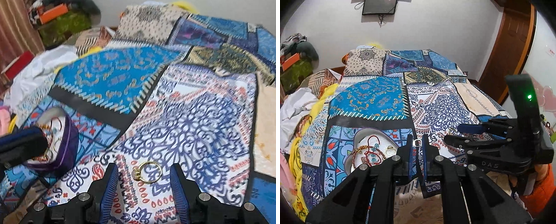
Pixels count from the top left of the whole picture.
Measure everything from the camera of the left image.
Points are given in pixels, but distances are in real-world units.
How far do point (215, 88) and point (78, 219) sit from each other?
0.204 metres

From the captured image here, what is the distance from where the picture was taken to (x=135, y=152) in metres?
0.137

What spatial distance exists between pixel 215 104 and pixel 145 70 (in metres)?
0.160

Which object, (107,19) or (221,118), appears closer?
(221,118)

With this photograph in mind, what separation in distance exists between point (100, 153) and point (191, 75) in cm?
20.0

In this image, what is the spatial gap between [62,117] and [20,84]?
671 mm

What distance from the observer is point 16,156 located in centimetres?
8.0

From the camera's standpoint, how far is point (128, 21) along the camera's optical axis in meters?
0.540

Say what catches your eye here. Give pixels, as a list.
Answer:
- gold ring (149, 172)

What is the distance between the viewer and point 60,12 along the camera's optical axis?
110.7 cm

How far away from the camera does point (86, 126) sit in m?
0.222

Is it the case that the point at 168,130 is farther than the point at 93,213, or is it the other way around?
the point at 168,130

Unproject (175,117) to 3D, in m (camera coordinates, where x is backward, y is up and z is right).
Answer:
(-0.157, -0.005, 0.039)

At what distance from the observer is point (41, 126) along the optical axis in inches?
7.82

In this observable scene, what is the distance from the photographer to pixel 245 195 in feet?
0.302

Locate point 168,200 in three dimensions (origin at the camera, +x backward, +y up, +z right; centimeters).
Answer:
(-10.5, -6.9, 2.4)

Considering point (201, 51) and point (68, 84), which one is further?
point (201, 51)

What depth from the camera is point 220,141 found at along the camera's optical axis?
0.435 feet
